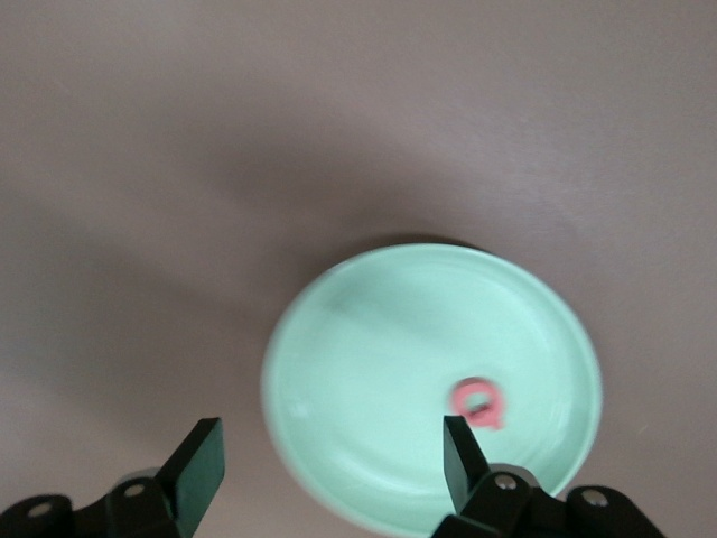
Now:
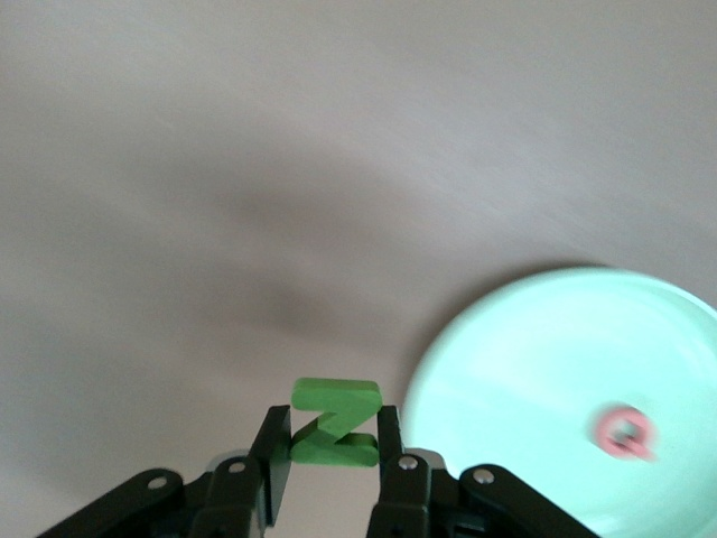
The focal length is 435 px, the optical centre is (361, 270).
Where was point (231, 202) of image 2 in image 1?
[122, 161]
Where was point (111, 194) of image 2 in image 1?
[17, 148]
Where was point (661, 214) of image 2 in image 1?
[515, 194]
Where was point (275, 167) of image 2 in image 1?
[160, 130]
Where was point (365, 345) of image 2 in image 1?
[242, 302]
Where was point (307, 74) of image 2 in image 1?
[187, 43]
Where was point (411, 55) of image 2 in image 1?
[281, 29]
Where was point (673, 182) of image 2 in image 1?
[527, 163]
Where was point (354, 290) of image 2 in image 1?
[232, 250]
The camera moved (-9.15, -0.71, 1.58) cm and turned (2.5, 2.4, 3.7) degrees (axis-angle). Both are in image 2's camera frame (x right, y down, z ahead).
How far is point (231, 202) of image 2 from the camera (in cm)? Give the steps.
Same point in image 1: (122, 161)
Lens distortion: small
Without the rotation = (122, 161) rotated by (-2.5, -2.4, -3.7) degrees = (94, 195)
Disparity in x = 94 - 231 = -137 px
Pixels from centre = 94 - 361 = -267 px
Depth = (focal length · move right - pixels from centre · move ahead) / disparity = (435 · (-9.15) - (-267) · 1.58) / (-137) = (-3980.25 - (-421.86)) / (-137) = -3558.39 / (-137) = 26.0 cm
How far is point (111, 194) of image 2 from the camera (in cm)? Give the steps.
Same point in image 1: (17, 148)
Lens distortion: small
Without the rotation = (17, 148) rotated by (-2.5, -2.4, -3.7) degrees = (-17, 188)
Disparity in x = -17 - 111 = -128 px
Pixels from centre = -17 - 361 = -378 px
Depth = (focal length · move right - pixels from centre · move ahead) / disparity = (435 · (-9.15) - (-378) · 1.58) / (-128) = (-3980.25 - (-597.24)) / (-128) = -3383.01 / (-128) = 26.4 cm
